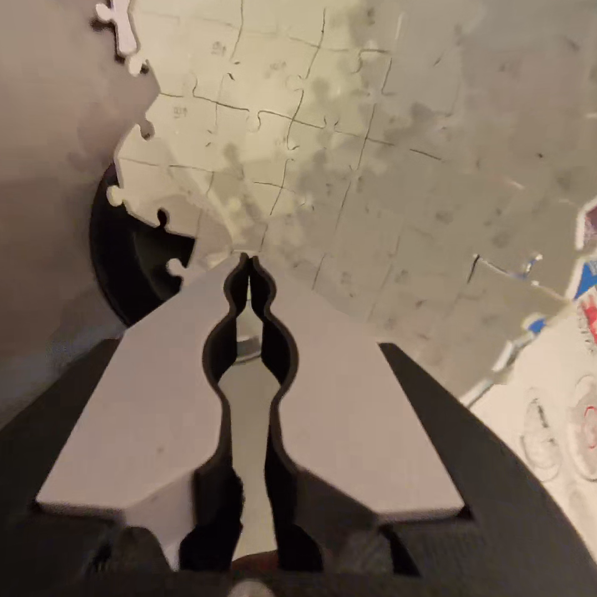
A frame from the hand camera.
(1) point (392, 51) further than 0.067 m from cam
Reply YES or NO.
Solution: YES
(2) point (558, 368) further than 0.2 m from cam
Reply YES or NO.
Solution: YES
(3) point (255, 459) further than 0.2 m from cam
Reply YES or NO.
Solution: NO
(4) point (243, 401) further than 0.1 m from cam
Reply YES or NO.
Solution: YES
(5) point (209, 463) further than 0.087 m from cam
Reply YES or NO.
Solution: NO
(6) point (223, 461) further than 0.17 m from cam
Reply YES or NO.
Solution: NO
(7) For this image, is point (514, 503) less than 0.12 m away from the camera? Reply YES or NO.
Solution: YES
